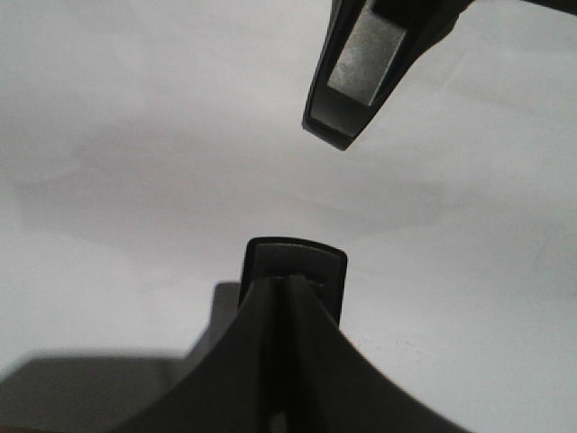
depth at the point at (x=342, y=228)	23.7 cm.
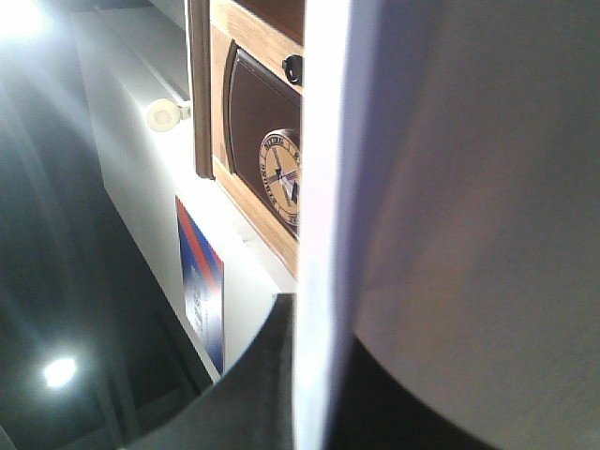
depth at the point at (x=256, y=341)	9.5 cm.
